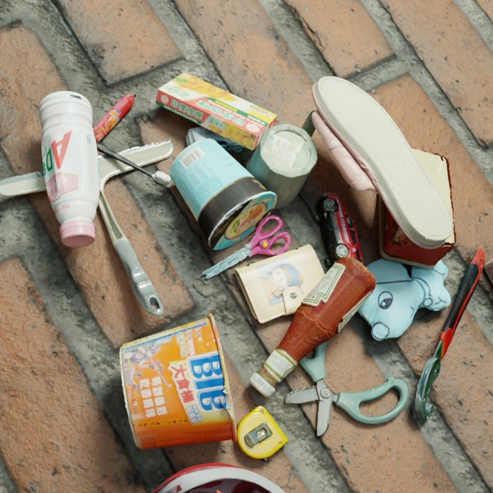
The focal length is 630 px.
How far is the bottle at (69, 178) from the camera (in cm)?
78.3
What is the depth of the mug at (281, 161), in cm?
87.0
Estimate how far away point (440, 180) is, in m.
0.842
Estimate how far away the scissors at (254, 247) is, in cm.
85.0
